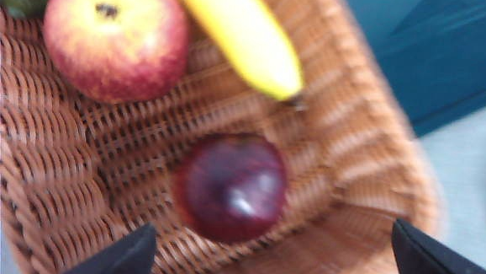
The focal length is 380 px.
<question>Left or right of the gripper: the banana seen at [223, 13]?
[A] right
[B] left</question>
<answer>B</answer>
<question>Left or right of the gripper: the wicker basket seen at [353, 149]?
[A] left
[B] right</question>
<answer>B</answer>
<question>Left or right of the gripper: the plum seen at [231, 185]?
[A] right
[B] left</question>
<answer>B</answer>
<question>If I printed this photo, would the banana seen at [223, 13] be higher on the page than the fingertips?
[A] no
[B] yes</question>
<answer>B</answer>
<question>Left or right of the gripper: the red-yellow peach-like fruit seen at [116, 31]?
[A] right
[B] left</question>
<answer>B</answer>
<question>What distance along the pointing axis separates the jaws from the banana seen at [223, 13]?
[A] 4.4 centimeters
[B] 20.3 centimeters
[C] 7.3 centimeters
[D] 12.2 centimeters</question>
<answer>D</answer>
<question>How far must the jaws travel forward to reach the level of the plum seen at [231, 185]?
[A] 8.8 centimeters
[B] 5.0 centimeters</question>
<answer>B</answer>
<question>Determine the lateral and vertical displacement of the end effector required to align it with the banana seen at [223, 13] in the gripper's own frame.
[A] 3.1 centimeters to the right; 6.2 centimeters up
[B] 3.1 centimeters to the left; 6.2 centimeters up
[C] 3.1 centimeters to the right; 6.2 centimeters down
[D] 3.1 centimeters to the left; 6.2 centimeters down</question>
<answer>B</answer>
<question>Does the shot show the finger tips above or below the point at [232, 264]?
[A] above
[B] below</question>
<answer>A</answer>
